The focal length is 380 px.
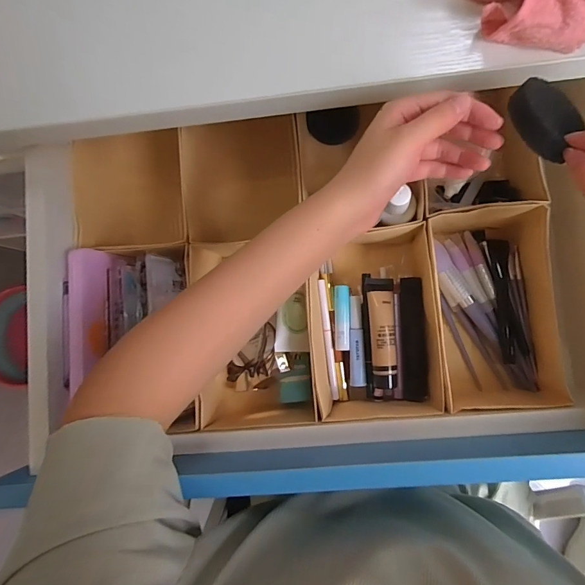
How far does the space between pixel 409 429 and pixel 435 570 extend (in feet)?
0.40

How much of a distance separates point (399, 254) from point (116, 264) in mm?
295

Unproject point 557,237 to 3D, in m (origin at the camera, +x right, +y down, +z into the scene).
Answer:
(0.289, -0.060, 0.381)

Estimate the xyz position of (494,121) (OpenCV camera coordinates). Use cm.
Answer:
(13.5, -11.3, 23.5)

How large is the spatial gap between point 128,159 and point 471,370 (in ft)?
1.50

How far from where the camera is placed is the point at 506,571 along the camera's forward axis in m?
0.23

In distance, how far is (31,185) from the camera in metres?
0.37

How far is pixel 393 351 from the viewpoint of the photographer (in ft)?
1.24

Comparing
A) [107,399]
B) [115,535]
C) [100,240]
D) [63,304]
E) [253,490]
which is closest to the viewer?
[115,535]

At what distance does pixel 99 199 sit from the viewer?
0.43m

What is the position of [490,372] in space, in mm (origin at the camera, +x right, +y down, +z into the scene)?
(218, 87, 394)

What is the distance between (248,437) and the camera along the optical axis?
0.36 m

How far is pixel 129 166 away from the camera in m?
0.46

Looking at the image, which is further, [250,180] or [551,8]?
[250,180]

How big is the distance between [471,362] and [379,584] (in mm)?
247

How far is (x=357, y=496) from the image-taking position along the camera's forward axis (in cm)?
35.2

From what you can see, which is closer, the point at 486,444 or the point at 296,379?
the point at 486,444

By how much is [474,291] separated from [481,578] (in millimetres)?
249

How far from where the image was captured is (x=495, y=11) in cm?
24.3

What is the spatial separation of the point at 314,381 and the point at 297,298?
8.9 cm

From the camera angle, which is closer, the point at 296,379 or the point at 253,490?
the point at 253,490

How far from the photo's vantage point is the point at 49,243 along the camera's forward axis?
0.38 metres

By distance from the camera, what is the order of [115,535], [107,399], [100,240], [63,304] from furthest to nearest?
[100,240] > [63,304] > [107,399] > [115,535]
